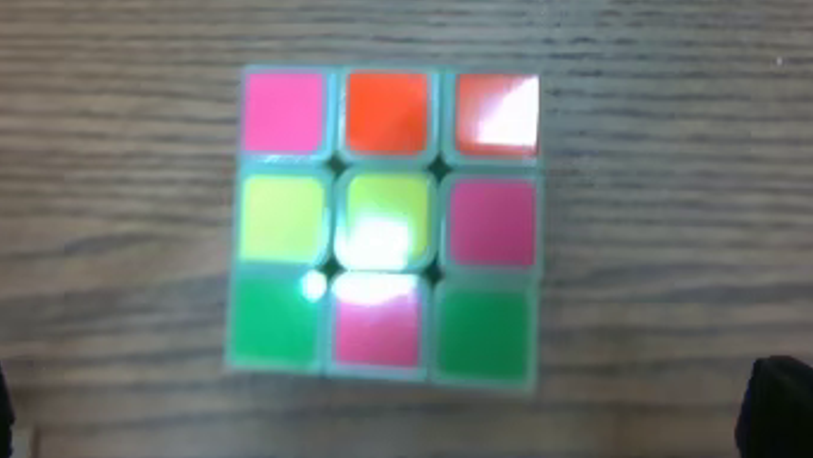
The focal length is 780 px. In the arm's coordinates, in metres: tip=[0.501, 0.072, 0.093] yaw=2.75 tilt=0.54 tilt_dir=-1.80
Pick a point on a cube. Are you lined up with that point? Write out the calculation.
Cube: at (387, 203)
Where the gripper would land: (385, 342)
Gap right in the picture ≈ 0.000 m
Gap up in the picture ≈ 0.024 m
Picture right, in the arm's axes = (cos(yaw), sin(yaw)) = (cos(2.75), sin(2.75)) = (-0.924, 0.382)
Picture up, in the arm's axes = (-sin(yaw), cos(yaw)) = (-0.382, -0.924)
Move = gap right × picture right + gap up × picture up = 0.000 × (-0.924, 0.382) + 0.024 × (-0.382, -0.924) = (-0.009, -0.022) m
New position = tip + move = (0.501, 0.072) + (-0.009, -0.022) = (0.492, 0.050) m
Length of the move = √((-0.009)² + (-0.022)²) = 0.024 m
Lined up (within 0.02 m)? 0.024 ≥ 0.02, so no
